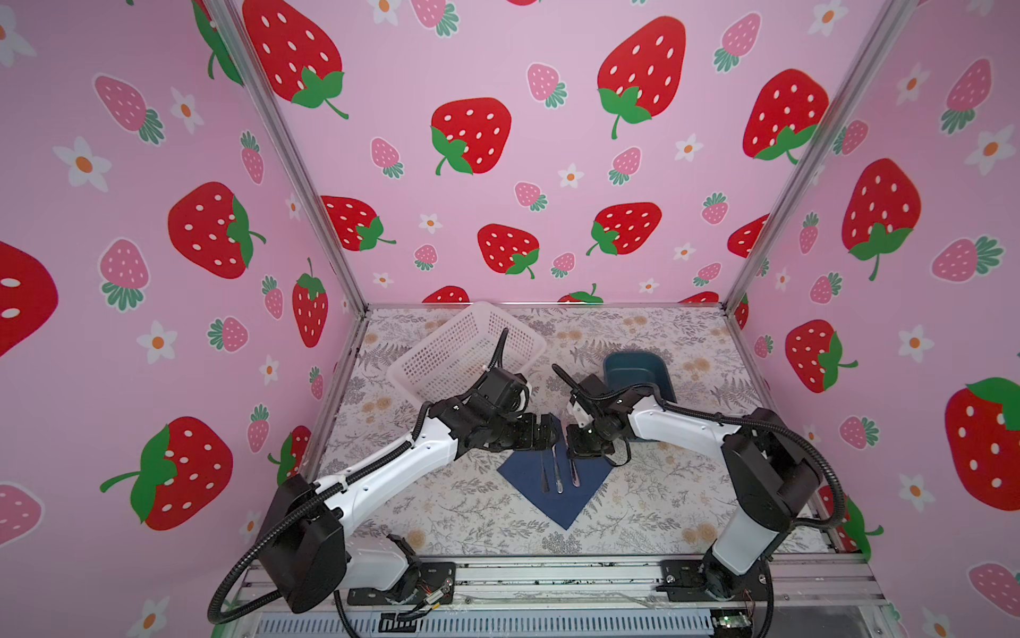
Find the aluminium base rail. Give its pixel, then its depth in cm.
(588, 598), 74.2 cm
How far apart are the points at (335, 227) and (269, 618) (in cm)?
90.0
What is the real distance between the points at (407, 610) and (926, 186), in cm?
120.0
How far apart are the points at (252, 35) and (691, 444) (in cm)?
107.4
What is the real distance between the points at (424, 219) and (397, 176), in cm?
12.7
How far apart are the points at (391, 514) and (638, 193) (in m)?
0.963
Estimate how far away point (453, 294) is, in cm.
126.5
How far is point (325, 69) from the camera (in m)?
0.792
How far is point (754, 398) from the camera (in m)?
1.028
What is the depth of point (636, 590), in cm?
74.9
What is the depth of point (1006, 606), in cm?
54.9
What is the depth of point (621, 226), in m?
1.073
